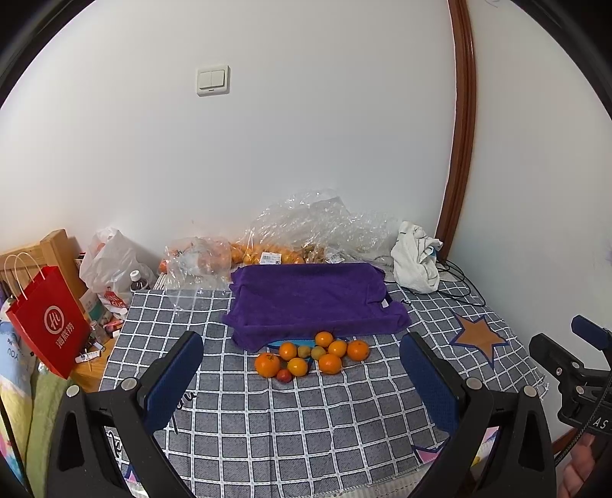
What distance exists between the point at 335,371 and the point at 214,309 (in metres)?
0.290

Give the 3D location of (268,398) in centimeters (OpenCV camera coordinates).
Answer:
(-5.4, 21.0, 32.7)

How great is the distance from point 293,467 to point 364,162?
2.432ft

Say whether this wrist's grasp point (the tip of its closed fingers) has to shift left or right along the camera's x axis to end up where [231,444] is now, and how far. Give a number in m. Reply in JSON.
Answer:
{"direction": "left", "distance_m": 0.102}

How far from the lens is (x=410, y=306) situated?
0.521 meters

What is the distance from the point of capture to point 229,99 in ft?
1.614

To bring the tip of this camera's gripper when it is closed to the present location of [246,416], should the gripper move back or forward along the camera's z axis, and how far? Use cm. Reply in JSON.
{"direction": "forward", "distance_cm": 16.6}

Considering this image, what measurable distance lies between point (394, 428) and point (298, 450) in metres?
0.152

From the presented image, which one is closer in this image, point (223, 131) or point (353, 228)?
point (223, 131)

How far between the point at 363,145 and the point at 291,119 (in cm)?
22.3

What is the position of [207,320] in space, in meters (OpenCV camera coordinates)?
(-0.201, 0.114, 0.459)

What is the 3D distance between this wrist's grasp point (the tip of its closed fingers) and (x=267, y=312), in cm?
36.8

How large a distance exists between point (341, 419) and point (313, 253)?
44.8cm

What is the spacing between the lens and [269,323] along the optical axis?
45.5 cm

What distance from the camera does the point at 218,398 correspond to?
0.316m

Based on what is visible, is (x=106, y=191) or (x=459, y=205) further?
(x=459, y=205)

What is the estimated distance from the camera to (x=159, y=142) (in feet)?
1.679

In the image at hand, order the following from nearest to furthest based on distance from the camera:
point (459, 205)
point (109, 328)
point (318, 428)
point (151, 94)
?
point (318, 428)
point (151, 94)
point (109, 328)
point (459, 205)

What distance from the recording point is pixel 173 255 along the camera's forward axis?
544 mm

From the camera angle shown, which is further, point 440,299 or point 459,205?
point 459,205

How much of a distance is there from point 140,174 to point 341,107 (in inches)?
24.40

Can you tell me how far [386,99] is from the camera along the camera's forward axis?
1.772ft

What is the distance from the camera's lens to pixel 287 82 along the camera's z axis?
0.492 m

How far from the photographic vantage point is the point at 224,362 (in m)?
0.378

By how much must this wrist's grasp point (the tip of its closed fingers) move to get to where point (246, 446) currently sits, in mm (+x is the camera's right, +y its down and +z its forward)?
(-80, 223, 127)

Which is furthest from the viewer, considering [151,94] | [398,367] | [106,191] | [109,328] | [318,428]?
[109,328]

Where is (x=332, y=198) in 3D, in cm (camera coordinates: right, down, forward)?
(9.2, -20.2, 68.8)
